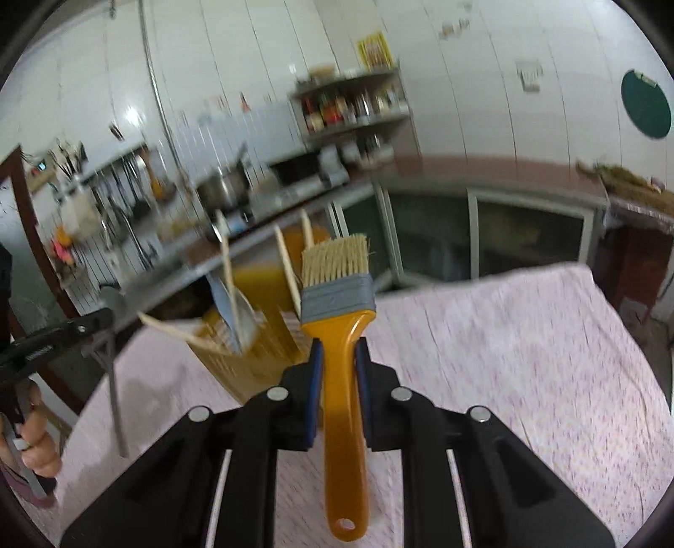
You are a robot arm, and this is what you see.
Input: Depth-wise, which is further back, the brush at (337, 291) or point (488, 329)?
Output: point (488, 329)
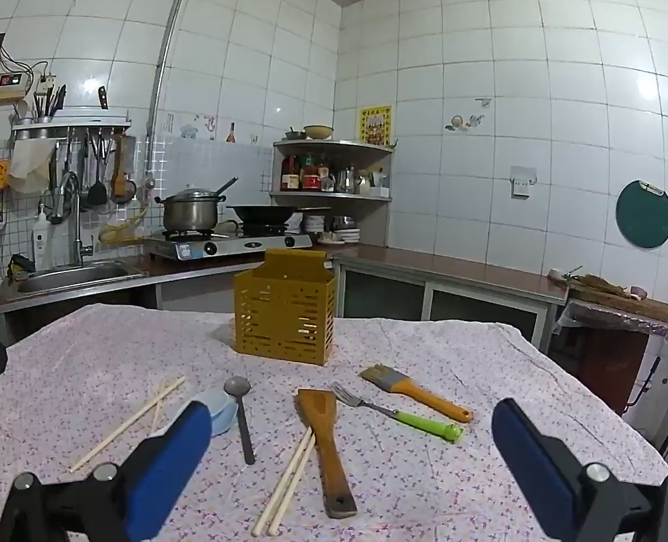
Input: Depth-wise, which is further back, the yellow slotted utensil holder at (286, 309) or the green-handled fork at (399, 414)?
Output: yellow slotted utensil holder
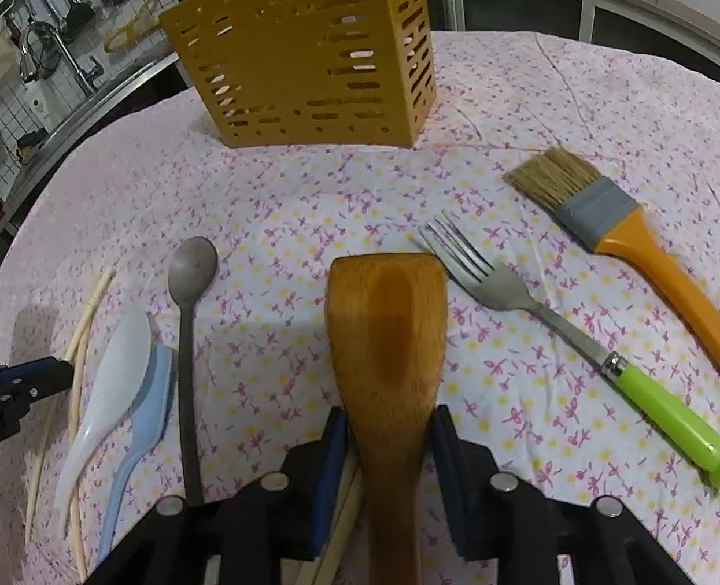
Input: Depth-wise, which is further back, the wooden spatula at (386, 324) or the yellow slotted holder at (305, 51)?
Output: yellow slotted holder
